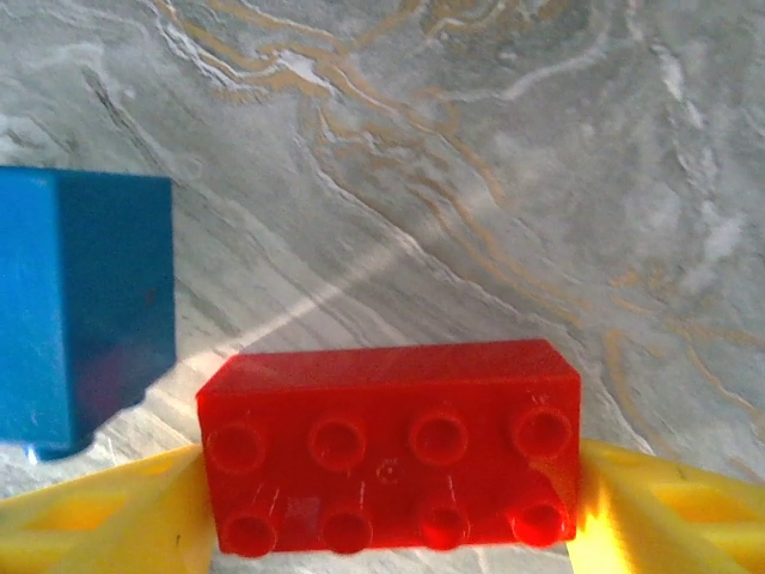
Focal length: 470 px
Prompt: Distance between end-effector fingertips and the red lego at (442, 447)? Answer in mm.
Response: Around 21 millimeters.

